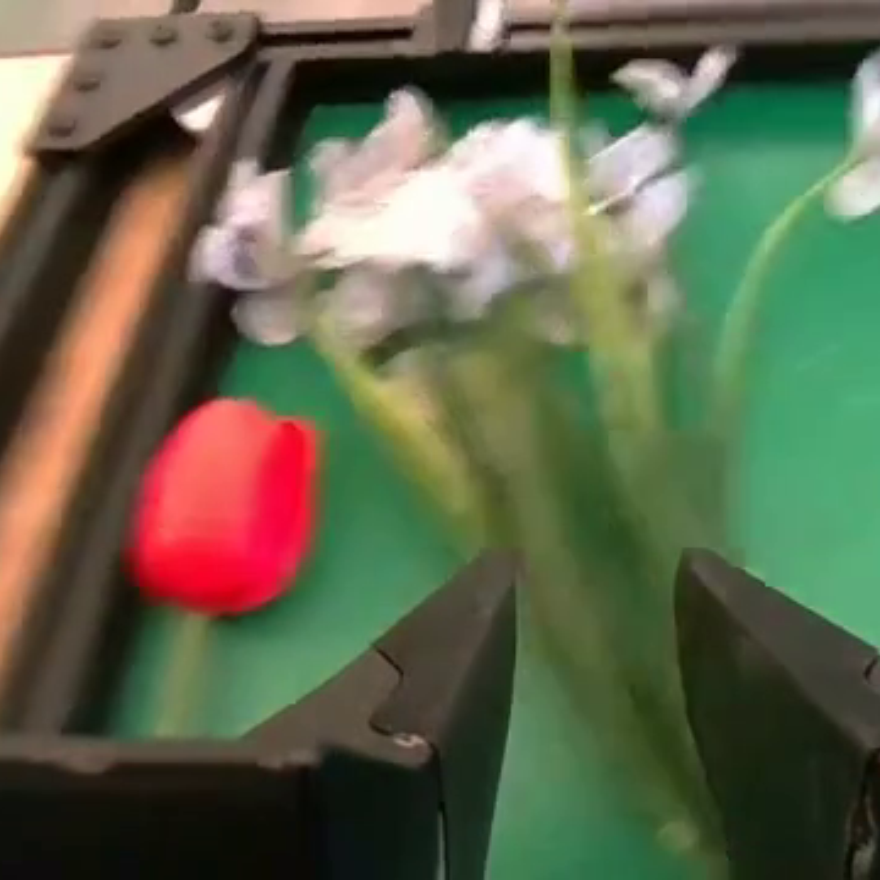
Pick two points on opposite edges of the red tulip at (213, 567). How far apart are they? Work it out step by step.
True size ≈ 3.6 cm
Opposite edges: (129, 562), (298, 573)
Size in the image = sqrt((298 - 129)^2 + (573 - 562)^2) = 169 px
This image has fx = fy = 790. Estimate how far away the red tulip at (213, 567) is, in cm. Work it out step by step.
Distance = focal length * true size / size in the image = 790 * 3.6 / 169 = 16.8 cm
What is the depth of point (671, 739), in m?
0.153
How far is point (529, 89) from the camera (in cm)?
24.1
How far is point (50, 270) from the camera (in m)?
0.225
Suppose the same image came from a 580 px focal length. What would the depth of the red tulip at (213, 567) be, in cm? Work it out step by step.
Distance = focal length * true size / size in the image = 580 * 3.6 / 169 = 12.4 cm
